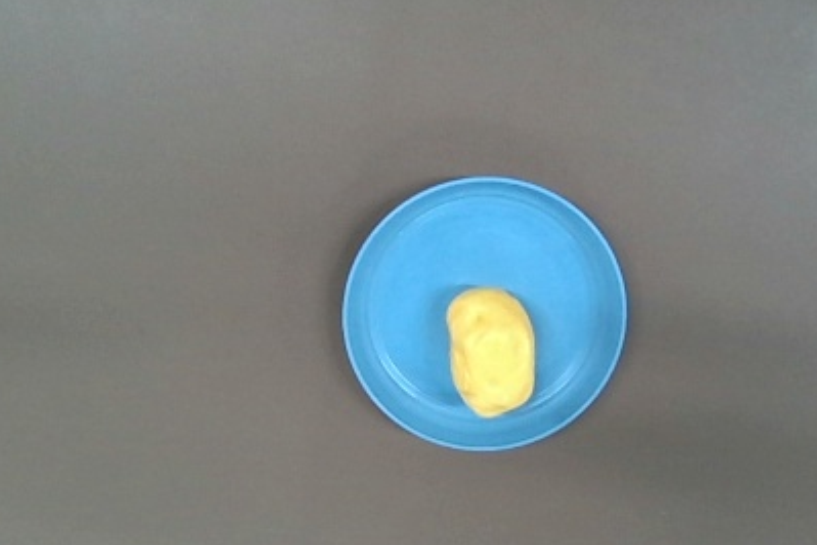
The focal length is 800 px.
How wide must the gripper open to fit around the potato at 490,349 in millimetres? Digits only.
57
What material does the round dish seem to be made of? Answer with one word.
Plastic
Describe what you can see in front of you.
A round blue plate rests on a plain grey-brown surface. On it sits a single lumpy yellow item that looks like a potato. Nothing else is on the surface.
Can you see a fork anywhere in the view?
No, there is no fork in view.
